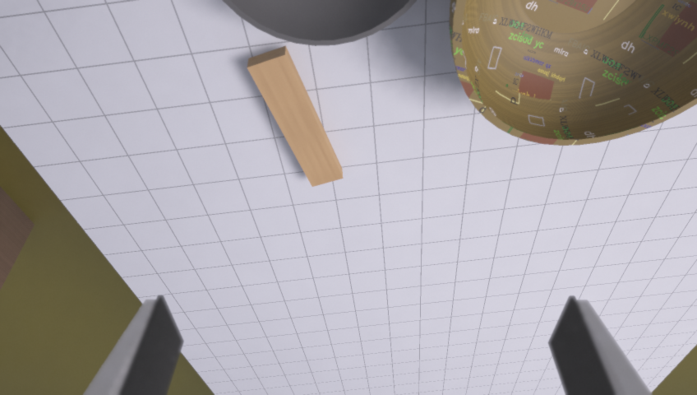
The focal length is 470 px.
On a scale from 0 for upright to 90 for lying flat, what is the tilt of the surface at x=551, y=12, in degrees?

about 90 deg

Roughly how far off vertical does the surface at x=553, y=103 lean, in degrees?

about 36 deg

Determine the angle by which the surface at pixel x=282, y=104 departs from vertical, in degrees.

about 90 deg

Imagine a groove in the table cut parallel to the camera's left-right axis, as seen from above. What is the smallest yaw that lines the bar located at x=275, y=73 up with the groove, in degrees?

about 72 deg

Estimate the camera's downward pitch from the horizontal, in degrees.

about 44 deg

